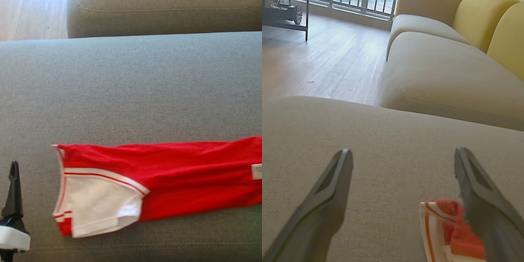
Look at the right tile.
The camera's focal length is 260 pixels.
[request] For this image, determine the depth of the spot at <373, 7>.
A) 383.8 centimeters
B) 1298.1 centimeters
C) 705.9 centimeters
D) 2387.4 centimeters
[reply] A) 383.8 centimeters
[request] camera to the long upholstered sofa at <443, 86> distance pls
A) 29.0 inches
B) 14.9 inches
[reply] A) 29.0 inches
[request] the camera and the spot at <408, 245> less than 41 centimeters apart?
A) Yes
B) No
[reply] A) Yes
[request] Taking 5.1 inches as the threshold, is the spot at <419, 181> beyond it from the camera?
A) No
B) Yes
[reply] B) Yes
